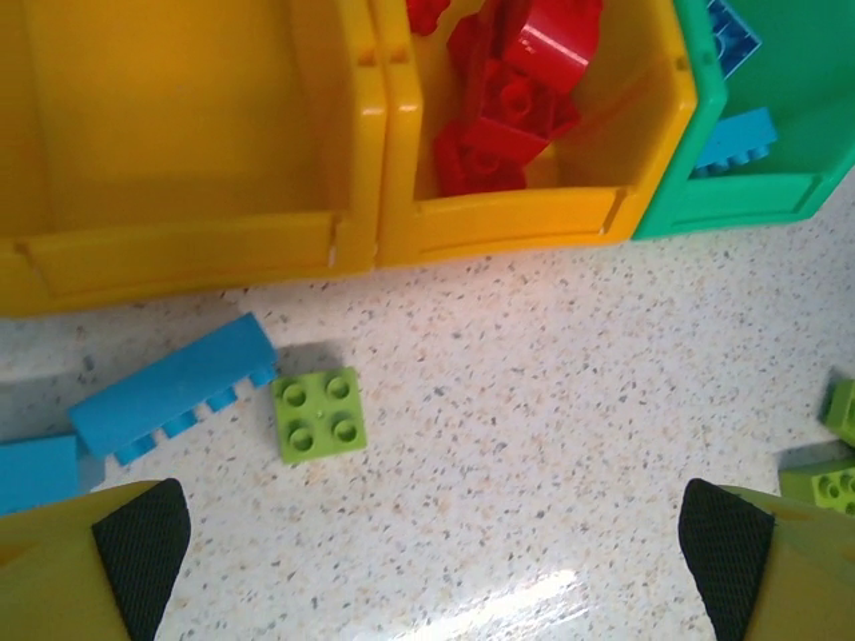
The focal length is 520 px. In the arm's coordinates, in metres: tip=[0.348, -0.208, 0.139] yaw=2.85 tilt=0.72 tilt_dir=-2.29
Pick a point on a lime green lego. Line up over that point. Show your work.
Lime green lego: at (318, 406)
Where the gripper would land: (336, 457)
Offset right in the picture ≈ -0.008 m
Offset up in the picture ≈ 0.019 m
Picture right, in the arm's axes = (cos(yaw), sin(yaw)) = (cos(2.85), sin(2.85)) = (-0.958, 0.287)
Picture up, in the arm's axes = (-sin(yaw), cos(yaw)) = (-0.287, -0.958)
Move = offset right · picture right + offset up · picture up = -0.008 · (-0.958, 0.287) + 0.019 · (-0.287, -0.958) = (0.002, -0.020) m
New position = tip + move = (0.348, -0.208) + (0.002, -0.020) = (0.350, -0.228) m
Distance to move = √(0.002² + (-0.020)²) = 0.02010 m
Lined up to begin with (within 0.02 m)? 0.02010 ≥ 0.02, so no
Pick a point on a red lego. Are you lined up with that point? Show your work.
Red lego: at (468, 170)
Where the gripper would land: (336, 457)
Offset right in the picture ≈ 0.049 m
Offset up in the picture ≈ 0.118 m
Picture right, in the arm's axes = (cos(yaw), sin(yaw)) = (cos(2.85), sin(2.85)) = (-0.958, 0.287)
Picture up, in the arm's axes = (-sin(yaw), cos(yaw)) = (-0.287, -0.958)
Move = offset right · picture right + offset up · picture up = 0.049 · (-0.958, 0.287) + 0.118 · (-0.287, -0.958) = (-0.081, -0.099) m
New position = tip + move = (0.348, -0.208) + (-0.081, -0.099) = (0.267, -0.307) m
Distance to move = √((-0.081)² + (-0.099)²) = 0.128 m
Lined up (within 0.02 m)? 0.128 ≥ 0.02, so no
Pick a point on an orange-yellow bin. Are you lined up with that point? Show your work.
Orange-yellow bin: at (595, 180)
Where the gripper would land: (336, 457)
Offset right in the picture ≈ 0.111 m
Offset up in the picture ≈ 0.121 m
Picture right, in the arm's axes = (cos(yaw), sin(yaw)) = (cos(2.85), sin(2.85)) = (-0.958, 0.287)
Picture up, in the arm's axes = (-sin(yaw), cos(yaw)) = (-0.287, -0.958)
Move = offset right · picture right + offset up · picture up = 0.111 · (-0.958, 0.287) + 0.121 · (-0.287, -0.958) = (-0.141, -0.084) m
New position = tip + move = (0.348, -0.208) + (-0.141, -0.084) = (0.207, -0.292) m
Distance to move = √((-0.141)² + (-0.084)²) = 0.164 m
Lined up (within 0.02 m)? 0.164 ≥ 0.02, so no
